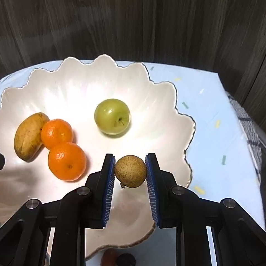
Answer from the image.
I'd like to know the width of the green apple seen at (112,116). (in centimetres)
roughly 4.9 cm
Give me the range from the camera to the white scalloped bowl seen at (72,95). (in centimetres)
roughly 27.7 cm
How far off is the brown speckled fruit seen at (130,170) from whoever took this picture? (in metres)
roughly 0.102 m
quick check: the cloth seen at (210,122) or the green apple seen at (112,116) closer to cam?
the green apple
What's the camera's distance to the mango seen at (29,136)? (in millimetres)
roughly 205 mm
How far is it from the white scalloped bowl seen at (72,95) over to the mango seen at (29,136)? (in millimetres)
roughly 105 mm
